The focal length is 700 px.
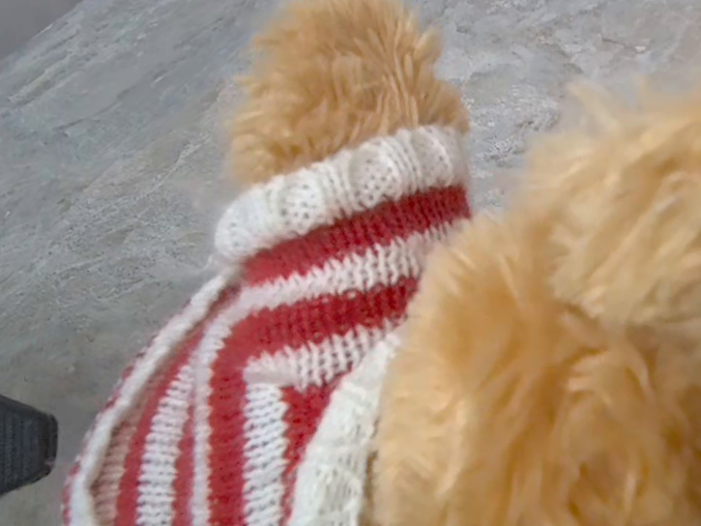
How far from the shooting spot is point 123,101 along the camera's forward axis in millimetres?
610

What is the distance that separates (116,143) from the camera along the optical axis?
578 mm

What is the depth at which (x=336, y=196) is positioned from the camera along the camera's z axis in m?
0.133

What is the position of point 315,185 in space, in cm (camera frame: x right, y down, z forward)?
(-0.5, -1.3, 13.5)

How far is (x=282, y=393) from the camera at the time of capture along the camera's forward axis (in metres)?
0.131

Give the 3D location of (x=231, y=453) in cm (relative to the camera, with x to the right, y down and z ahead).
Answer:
(-1.8, 3.1, 13.3)

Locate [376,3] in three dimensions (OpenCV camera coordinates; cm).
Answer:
(0.6, -4.8, 14.3)

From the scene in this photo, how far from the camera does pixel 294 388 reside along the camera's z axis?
130 millimetres

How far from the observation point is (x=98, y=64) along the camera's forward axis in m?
0.656

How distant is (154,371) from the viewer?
0.516 ft

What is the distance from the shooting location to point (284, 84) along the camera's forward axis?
0.143 metres

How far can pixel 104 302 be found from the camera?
0.476 metres
